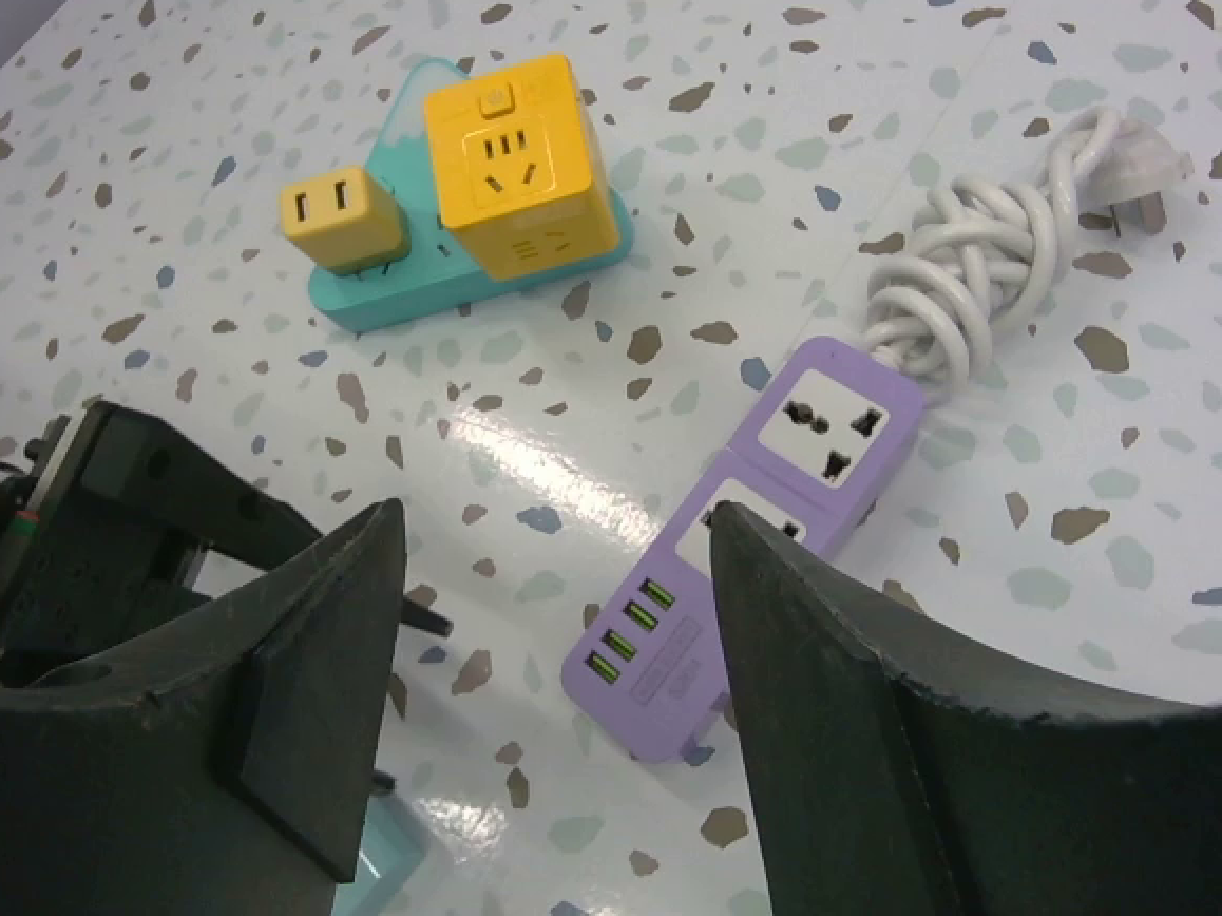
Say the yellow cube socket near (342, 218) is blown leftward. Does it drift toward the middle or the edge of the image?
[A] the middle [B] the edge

[B]

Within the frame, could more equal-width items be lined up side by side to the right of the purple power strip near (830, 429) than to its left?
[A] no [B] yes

[A]

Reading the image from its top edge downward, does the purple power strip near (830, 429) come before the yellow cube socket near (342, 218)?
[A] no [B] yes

[A]

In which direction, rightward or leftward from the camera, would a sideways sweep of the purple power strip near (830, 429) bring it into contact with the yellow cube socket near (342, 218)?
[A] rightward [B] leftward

[B]

